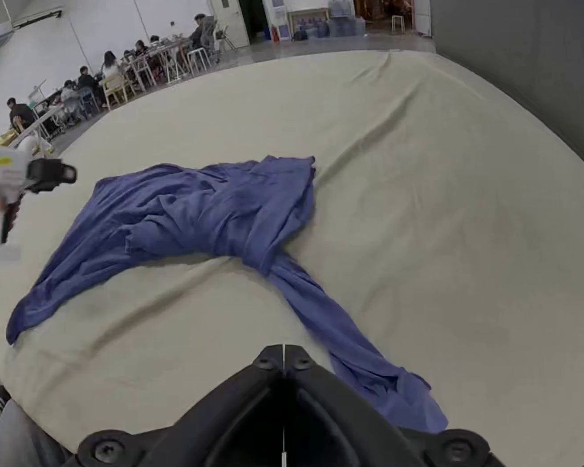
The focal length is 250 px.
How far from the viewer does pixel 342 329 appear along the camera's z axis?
0.717 feet

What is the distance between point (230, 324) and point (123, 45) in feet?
28.689

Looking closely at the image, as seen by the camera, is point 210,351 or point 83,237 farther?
point 83,237

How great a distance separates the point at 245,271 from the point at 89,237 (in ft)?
0.934

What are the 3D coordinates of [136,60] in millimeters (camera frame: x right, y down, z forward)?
(-3107, -3559, 3709)

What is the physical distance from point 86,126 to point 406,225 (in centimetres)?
630.8

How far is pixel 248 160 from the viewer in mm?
437

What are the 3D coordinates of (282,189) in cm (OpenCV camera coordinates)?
(-1.3, -5.9, 33.3)

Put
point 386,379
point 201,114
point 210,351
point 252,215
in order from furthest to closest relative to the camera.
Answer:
point 201,114
point 252,215
point 210,351
point 386,379

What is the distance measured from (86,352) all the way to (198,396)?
181mm

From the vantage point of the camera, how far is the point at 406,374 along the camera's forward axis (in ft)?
0.591

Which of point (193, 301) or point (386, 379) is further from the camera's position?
point (193, 301)

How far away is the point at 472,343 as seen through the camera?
183 millimetres

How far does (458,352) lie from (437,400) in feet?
0.157

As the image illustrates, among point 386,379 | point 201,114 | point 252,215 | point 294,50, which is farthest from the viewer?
point 294,50

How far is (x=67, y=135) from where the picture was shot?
419.3 centimetres

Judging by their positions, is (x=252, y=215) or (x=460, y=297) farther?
(x=252, y=215)

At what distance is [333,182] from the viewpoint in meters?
0.358

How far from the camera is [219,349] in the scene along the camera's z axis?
223 mm

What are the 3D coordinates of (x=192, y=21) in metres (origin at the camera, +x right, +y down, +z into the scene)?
(-2.535, -5.597, 4.765)

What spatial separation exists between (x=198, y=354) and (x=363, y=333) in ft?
0.531

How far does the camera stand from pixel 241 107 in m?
0.643

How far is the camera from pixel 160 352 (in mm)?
228
